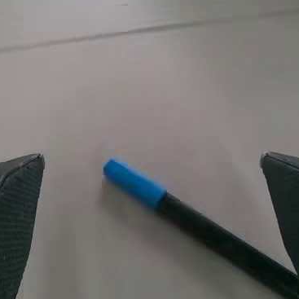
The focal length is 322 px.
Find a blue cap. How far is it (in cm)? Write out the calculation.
Position in the image: (134, 182)
Endpoints: (104, 165), (161, 200)
Span in the image = √((161 - 104)² + (200 - 165)²) = 67 px
True span ≈ 3.5 cm
Depth = focal length · true span / span in the image = 322 · 3.5 / 67 = 16.8 cm
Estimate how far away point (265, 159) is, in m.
0.102
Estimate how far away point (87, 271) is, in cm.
13.9
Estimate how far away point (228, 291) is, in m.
0.135
